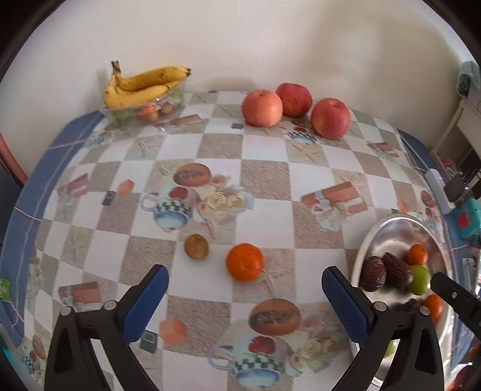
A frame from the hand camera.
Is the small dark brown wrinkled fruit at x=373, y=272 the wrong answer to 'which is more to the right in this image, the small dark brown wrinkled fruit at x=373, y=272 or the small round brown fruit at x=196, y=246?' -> no
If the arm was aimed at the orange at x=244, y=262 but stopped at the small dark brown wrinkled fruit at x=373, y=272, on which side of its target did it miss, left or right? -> right
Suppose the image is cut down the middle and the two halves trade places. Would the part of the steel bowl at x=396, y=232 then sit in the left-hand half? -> yes
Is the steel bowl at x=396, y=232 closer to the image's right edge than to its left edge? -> yes
